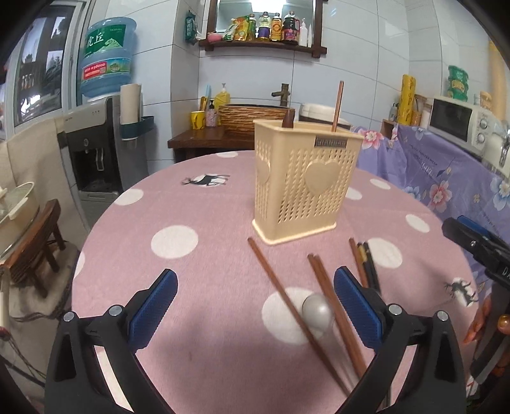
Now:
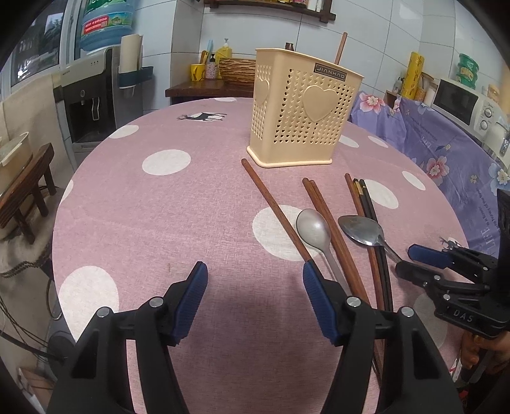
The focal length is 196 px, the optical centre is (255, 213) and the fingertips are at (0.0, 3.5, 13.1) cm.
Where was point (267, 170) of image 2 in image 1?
[273, 248]
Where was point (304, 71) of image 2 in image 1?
[304, 148]
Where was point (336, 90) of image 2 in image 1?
[337, 159]
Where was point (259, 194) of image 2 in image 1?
[266, 278]
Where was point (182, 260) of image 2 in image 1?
[201, 350]
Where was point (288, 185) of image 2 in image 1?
[294, 263]
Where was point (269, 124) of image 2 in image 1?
[272, 207]
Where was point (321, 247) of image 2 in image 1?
[325, 329]
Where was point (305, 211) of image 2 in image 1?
[311, 297]
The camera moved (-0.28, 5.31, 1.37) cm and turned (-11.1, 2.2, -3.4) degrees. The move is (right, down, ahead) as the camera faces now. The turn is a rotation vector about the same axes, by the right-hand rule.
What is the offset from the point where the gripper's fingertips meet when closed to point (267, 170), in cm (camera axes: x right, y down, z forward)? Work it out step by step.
Match in image 1: (273, 248)
Lens distortion: small
With the camera's turn undone = (273, 248) rotated by (11.1, -2.2, 3.4) degrees = (264, 210)
Shift in y = 210 - 170 = 40 px
Pixels from centre = 210 - 213 = -3 px
Depth = (focal length * move down - pixels from centre * move ahead) / shift = (196 * 5.31 - (-3) * 1.37) / 40 = (1040.76 - (-4.11)) / 40 = 1044.87 / 40 = 26.1 cm
Right of the camera ~ 1.6 cm
Down from the camera ~ -5.9 cm
From the fingertips = (right, down, depth) - fingertips = (1.6, -5.9, 26.1) - (0.0, 3.5, 13.1) = (1.6, -9.4, 13.0) cm
Between the fingers? no
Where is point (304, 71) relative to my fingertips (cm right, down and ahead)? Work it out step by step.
Match in image 1: (304, 148)
Lens distortion: too large to triangulate
Depth ~ 17.0 cm
Right of the camera ~ 5.4 cm
Down from the camera ~ -15.8 cm
From the fingertips = (right, down, depth) - fingertips = (5.4, -15.8, 17.0) - (0.0, 3.5, 13.1) = (5.4, -19.3, 3.9) cm
Between the fingers? no
